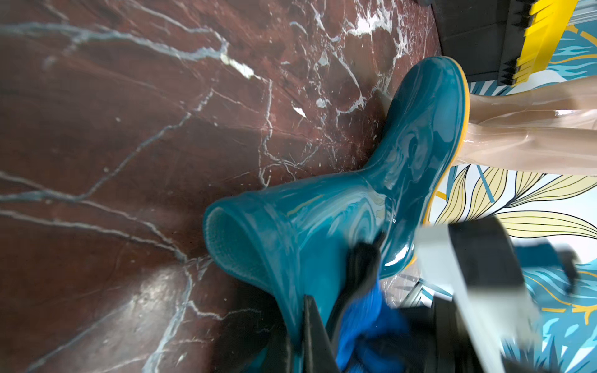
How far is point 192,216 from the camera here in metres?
0.11

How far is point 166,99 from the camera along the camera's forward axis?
9.2 centimetres

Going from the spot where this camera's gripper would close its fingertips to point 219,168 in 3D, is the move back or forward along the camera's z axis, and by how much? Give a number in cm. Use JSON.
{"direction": "forward", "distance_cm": 1.9}

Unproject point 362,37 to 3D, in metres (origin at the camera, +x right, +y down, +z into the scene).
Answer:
(0.065, -0.139, 0.208)

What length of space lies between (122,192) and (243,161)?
5.9 cm

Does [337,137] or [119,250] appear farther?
[337,137]

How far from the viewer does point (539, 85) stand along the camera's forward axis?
0.55 meters

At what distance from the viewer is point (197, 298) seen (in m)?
0.12

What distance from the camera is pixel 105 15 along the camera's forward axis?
0.246 feet

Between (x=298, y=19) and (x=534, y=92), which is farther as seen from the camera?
(x=534, y=92)

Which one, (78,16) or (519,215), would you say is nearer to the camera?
(78,16)

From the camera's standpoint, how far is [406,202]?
0.21 m

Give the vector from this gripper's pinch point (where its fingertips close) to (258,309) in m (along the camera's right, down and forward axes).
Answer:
(-0.028, 0.032, 0.054)

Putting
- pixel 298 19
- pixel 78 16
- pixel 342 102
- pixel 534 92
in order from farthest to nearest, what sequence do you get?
1. pixel 534 92
2. pixel 342 102
3. pixel 298 19
4. pixel 78 16

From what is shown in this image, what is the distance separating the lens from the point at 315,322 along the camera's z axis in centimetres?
7.5

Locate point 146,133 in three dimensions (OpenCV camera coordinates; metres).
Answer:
(-0.064, -0.021, 0.088)

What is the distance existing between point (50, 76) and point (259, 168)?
0.296 ft

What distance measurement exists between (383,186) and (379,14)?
179 millimetres

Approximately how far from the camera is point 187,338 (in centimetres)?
11.3

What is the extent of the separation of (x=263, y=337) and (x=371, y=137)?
0.731 feet

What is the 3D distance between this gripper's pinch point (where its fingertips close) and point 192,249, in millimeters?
60

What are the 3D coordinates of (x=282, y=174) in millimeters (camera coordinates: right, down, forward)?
(-10, -8, 151)

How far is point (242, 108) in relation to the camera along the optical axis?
0.12m

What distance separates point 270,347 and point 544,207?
0.79 m

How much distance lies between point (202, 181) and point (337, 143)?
13.1cm

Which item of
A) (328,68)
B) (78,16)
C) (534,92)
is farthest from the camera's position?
(534,92)

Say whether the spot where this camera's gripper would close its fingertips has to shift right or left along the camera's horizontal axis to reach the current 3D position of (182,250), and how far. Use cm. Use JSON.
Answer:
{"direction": "left", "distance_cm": 5.8}
